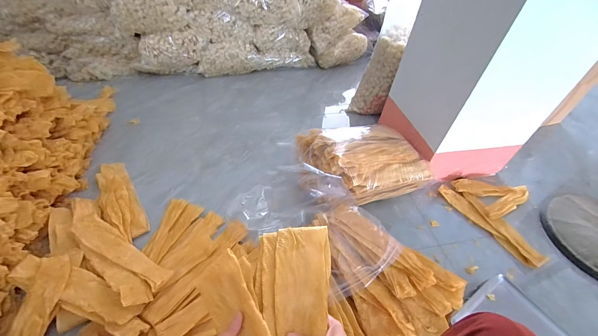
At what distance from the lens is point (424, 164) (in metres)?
1.00

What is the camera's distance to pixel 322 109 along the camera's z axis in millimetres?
1512

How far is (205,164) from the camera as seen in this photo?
110.6 centimetres

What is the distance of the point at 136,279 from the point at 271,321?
481mm

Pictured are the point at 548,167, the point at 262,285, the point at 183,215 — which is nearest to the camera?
the point at 262,285

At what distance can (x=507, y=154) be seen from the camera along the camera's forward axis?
1070 mm

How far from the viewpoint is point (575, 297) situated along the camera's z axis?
829mm

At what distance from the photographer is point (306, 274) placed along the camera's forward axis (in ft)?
1.45

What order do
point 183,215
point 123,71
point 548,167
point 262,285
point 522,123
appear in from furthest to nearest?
point 123,71 → point 548,167 → point 522,123 → point 183,215 → point 262,285

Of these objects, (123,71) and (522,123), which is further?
(123,71)

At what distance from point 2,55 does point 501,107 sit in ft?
5.91

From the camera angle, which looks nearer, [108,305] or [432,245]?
[108,305]

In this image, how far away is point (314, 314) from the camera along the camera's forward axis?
42.5cm

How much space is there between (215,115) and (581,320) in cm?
146.8

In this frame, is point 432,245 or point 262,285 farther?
point 432,245

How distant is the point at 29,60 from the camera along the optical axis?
86.0 centimetres

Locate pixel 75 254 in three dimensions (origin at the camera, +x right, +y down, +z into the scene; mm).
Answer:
(-605, 234, 758)

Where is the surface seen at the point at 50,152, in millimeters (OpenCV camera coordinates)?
(-767, -49, 865)

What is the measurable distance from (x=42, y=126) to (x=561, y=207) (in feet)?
5.84

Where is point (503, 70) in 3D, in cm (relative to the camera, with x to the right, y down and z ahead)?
(81.2, -39.0, 111.6)

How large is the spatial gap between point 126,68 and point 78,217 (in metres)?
0.92

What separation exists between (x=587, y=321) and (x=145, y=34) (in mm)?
1972

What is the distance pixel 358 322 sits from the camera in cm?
67.0
